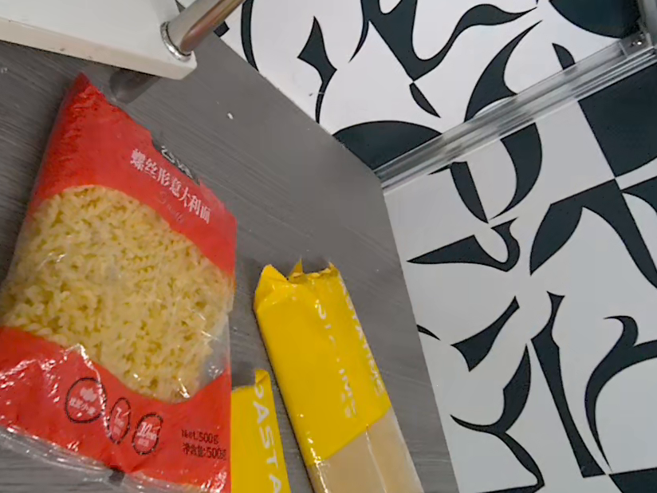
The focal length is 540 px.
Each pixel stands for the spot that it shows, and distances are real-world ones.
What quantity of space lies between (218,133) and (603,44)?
1.980 ft

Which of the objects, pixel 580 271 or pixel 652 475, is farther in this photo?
pixel 580 271

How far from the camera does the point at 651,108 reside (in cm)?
82.3

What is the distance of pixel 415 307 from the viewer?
0.92 meters

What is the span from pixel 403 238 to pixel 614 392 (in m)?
0.36

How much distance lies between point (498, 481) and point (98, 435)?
65.7cm

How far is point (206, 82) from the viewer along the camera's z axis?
1.766 feet

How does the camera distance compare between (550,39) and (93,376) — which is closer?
(93,376)

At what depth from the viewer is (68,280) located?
0.26 m

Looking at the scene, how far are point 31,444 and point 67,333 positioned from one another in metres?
0.05

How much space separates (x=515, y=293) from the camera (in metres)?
0.85

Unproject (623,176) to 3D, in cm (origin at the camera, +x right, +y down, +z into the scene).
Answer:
(38.8, -9.1, 81.7)

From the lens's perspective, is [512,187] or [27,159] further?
[512,187]

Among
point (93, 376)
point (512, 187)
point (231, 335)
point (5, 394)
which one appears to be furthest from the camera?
point (512, 187)

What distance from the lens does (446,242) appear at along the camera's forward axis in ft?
3.03

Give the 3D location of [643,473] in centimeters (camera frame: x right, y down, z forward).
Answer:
(35.4, 24.6, 71.6)

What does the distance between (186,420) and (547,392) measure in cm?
60.3

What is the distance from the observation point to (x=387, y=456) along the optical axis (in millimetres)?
541

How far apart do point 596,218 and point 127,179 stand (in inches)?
27.42

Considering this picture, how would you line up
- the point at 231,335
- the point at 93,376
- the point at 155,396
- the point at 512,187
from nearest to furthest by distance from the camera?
the point at 93,376 → the point at 155,396 → the point at 231,335 → the point at 512,187

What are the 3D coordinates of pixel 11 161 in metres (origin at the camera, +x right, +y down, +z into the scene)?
(-0.193, -0.049, 0.294)

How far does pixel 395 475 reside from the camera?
0.55 m

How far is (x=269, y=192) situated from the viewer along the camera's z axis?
0.58m
